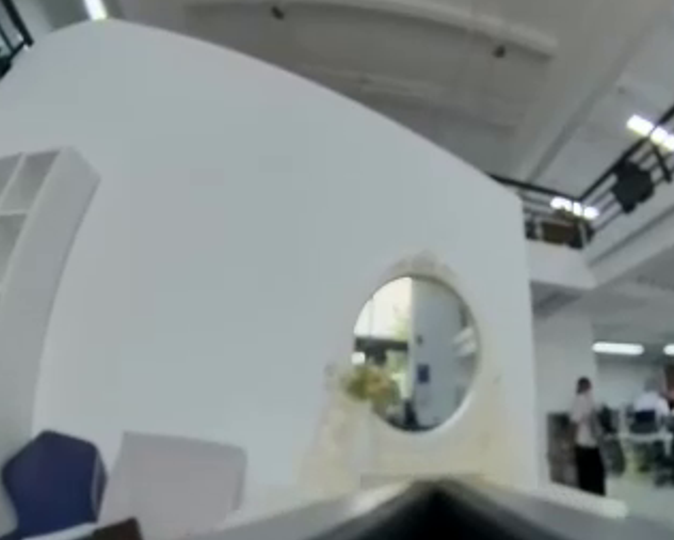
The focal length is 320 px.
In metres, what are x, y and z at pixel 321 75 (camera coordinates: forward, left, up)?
(5.228, 0.385, 3.214)

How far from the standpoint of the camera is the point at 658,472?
292.8cm

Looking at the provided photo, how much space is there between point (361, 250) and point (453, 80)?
508.9cm

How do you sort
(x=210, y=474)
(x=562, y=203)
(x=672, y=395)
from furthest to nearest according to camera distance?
(x=672, y=395) → (x=562, y=203) → (x=210, y=474)

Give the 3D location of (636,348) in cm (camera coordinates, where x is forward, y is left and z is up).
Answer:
(410.8, -538.1, -128.3)

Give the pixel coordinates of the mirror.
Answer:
(412, 355)

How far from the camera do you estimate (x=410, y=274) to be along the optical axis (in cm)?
115.7

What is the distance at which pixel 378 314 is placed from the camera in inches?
44.00

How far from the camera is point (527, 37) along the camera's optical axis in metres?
3.874

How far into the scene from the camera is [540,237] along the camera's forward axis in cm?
326.3

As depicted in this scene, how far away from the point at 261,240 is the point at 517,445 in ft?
3.964

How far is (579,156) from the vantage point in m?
4.762

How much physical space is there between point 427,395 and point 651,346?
6.468m

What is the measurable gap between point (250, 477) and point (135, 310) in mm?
726

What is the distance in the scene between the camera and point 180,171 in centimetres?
142.9

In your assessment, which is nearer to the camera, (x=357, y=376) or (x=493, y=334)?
(x=357, y=376)

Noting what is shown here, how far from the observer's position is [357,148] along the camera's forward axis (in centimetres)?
145.3

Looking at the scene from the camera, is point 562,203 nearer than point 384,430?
No
